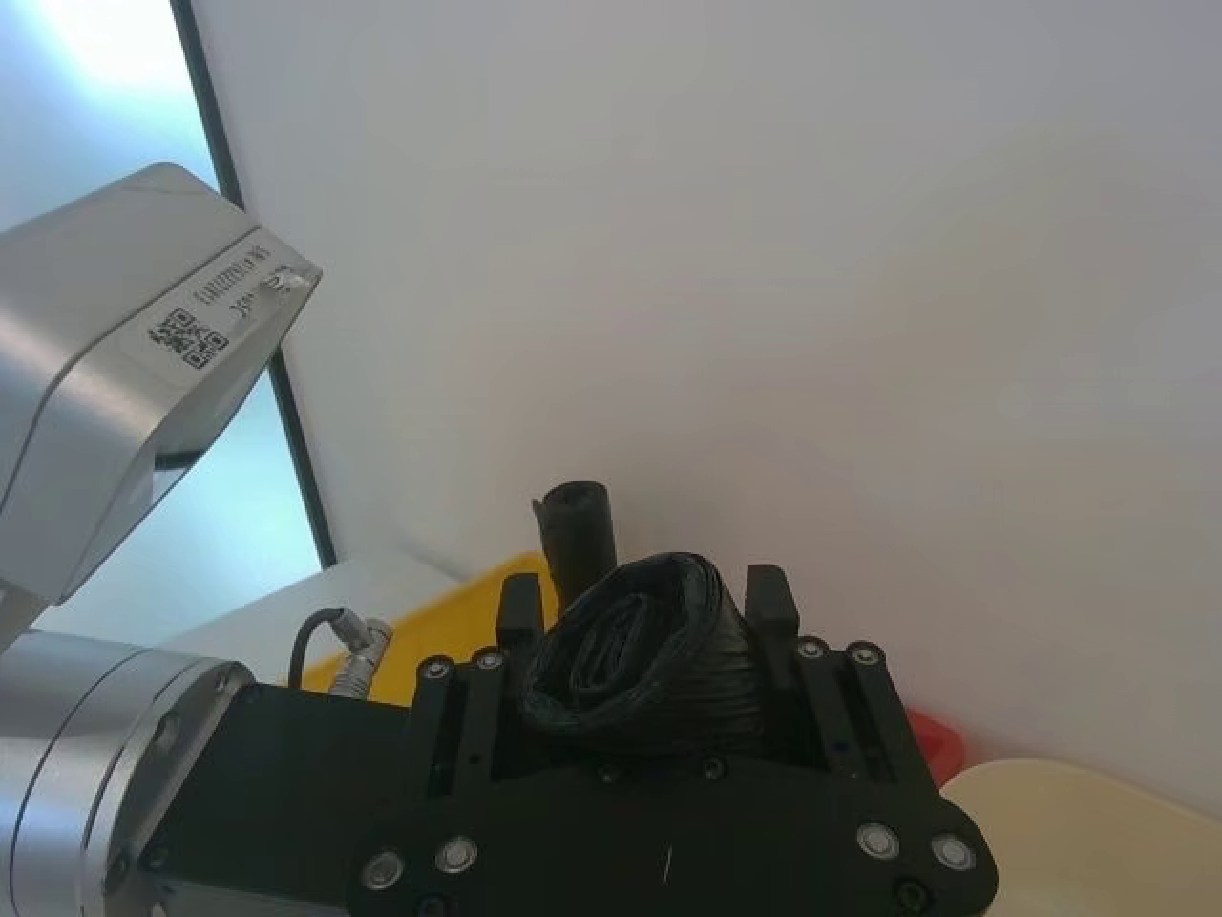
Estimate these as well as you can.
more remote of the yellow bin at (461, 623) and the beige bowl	The yellow bin.
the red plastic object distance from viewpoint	370 millimeters.
